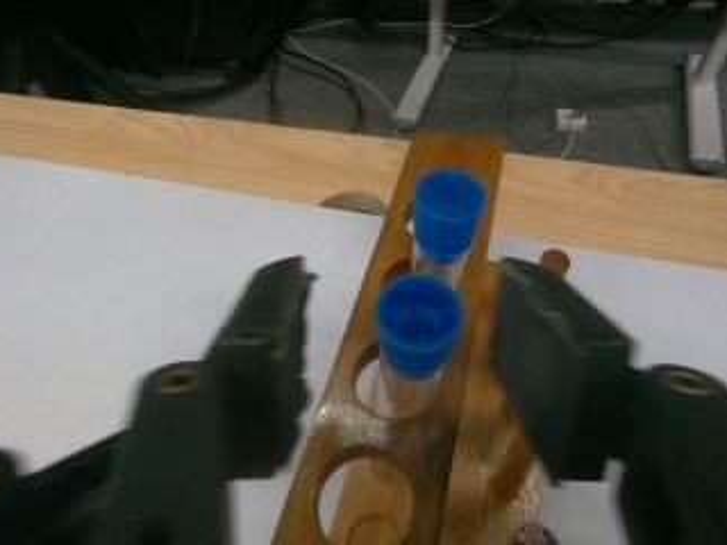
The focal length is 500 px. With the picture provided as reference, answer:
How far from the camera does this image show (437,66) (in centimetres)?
152.0

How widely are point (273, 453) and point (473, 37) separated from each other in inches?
72.26

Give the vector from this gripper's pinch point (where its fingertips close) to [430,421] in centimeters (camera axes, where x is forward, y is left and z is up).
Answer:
(0.8, -1.0, -3.0)

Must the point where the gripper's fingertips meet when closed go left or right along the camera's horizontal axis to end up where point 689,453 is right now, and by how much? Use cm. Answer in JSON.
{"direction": "right", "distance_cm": 3.1}

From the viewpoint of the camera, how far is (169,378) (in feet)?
0.23

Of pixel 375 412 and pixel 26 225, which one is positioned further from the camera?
pixel 26 225

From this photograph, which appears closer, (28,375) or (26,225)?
(28,375)

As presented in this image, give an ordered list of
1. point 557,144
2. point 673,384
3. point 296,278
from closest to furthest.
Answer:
1. point 673,384
2. point 296,278
3. point 557,144

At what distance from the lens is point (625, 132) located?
1.31 m

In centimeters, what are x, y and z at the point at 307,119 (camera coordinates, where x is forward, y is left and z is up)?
(146.3, 16.6, 45.6)

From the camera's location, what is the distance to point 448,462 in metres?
0.12

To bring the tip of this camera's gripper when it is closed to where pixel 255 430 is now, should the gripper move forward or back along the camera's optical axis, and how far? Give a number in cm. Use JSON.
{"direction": "back", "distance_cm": 3.6}

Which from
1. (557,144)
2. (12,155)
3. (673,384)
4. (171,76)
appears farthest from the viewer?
(171,76)

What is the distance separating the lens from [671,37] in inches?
62.11

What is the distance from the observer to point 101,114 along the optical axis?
41.5cm

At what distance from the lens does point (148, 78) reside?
1.42 meters

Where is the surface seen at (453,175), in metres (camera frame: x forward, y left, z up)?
(0.116, -0.021, 0.023)

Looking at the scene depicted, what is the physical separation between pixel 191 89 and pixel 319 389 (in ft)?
4.88

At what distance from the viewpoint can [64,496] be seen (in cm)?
6.0

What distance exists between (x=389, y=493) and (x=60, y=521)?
13.5 centimetres

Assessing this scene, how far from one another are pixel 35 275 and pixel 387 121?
1254mm

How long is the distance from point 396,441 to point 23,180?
13.27 inches

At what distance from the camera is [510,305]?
0.09 m

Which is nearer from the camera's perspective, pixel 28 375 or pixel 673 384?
pixel 673 384

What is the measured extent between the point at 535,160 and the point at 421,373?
11.05 inches

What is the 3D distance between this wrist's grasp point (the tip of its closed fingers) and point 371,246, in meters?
0.16

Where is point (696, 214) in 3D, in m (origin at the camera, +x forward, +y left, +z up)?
(0.298, -0.199, 0.035)
